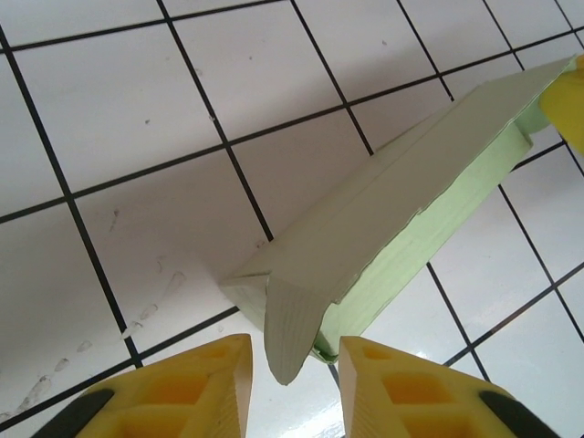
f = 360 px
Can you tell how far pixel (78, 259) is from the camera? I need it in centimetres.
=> Around 20 centimetres.
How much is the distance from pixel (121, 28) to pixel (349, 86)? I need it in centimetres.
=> Around 17 centimetres.
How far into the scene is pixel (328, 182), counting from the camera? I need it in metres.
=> Around 0.26 metres.
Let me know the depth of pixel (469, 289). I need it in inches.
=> Around 11 inches.
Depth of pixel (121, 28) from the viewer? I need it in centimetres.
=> Around 24 centimetres.
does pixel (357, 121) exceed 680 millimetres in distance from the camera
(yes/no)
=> No.
